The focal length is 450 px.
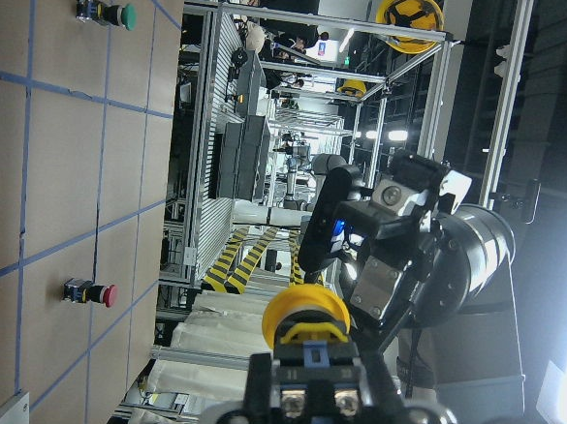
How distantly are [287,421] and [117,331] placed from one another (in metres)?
1.007

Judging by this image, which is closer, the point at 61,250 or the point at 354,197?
the point at 354,197

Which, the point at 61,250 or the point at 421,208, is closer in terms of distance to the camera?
the point at 421,208

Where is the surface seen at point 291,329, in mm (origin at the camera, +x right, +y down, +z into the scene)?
(3, 42, 160)

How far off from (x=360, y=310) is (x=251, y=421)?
6.24 inches

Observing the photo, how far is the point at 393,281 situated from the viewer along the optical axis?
23.3 cm

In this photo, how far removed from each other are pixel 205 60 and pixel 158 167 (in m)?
0.893

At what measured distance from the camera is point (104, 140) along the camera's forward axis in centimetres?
82.9

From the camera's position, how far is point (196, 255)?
197.5cm

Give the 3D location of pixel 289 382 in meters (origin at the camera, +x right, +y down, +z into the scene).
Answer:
(0.002, 0.047, 0.124)

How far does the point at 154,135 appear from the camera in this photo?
3.656ft

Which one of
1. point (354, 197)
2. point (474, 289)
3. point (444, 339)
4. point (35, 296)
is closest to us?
point (474, 289)

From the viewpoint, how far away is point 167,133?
121.6 cm

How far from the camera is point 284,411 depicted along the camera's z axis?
11.5cm

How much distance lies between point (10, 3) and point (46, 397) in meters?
0.570

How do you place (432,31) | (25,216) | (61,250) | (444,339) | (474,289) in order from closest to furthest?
(474,289) < (444,339) < (25,216) < (61,250) < (432,31)

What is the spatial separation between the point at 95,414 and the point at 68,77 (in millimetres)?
683

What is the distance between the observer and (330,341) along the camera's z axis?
14.7cm

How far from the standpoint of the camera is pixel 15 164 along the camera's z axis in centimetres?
56.5

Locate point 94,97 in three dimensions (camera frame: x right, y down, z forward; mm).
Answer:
(-319, -194, 768)

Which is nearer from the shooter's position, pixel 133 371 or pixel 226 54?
pixel 133 371

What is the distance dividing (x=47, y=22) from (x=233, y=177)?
1.583 metres

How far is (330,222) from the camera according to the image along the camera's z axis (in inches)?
13.45
